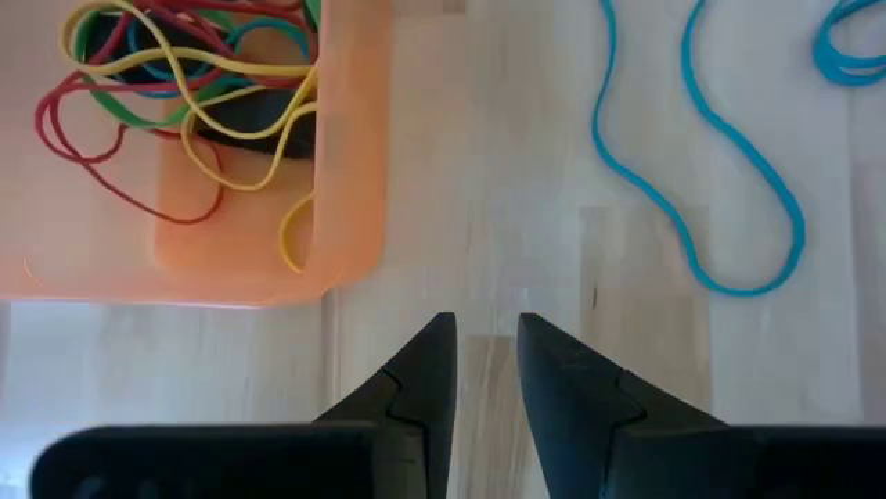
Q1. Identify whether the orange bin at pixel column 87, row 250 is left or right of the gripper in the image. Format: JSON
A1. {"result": "left"}

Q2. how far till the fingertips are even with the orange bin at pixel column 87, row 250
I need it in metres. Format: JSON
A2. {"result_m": 0.099}

